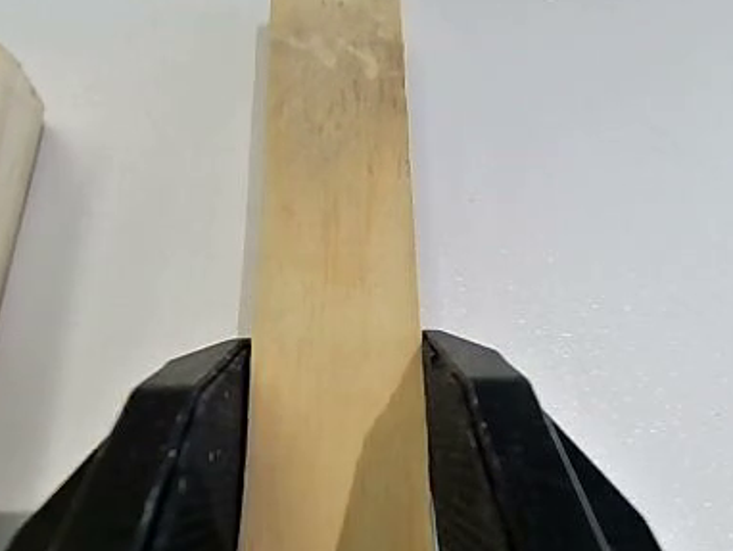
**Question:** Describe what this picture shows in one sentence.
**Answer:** A long, flat piece of light wood lies between two black gripper jaws over a plain pale surface, with part of another pale object at the left edge.

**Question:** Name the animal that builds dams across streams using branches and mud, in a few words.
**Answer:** The beaver

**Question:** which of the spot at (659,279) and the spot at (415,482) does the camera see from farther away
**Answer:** spot at (659,279)

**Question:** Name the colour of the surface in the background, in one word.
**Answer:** White

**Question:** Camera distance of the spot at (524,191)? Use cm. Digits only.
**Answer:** 13.2

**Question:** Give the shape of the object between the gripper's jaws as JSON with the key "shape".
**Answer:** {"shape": "long rectangle"}

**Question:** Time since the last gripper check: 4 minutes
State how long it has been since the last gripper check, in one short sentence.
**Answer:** It has been 4 minutes since the last gripper check.

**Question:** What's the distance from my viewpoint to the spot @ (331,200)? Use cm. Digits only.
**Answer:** 10.8

